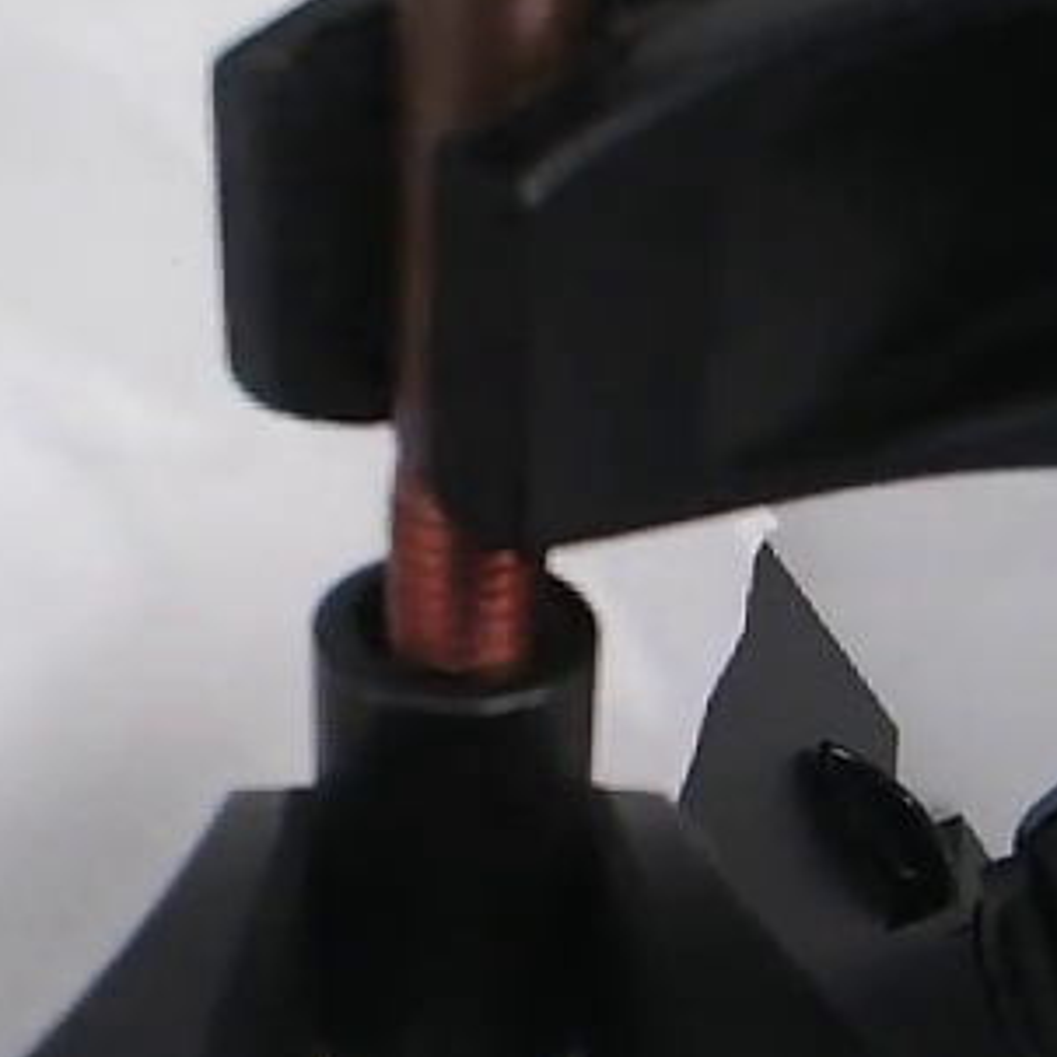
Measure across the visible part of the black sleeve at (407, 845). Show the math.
Actual size ~ 1.7 cm
Opposite edges: (306, 845), (593, 845)
Apparent size = 593 - 306 = 287 px
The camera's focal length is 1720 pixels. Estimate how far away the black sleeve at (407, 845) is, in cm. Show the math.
Distance from the camera = focal length * actual size / apparent size = 1720 * 1.7 / 287 = 10.2 cm
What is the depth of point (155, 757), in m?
0.33
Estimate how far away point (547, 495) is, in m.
0.09
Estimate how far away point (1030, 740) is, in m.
0.70
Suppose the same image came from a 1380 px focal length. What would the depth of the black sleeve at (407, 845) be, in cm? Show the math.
Distance from the camera = focal length * actual size / apparent size = 1380 * 1.7 / 287 = 8.2 cm
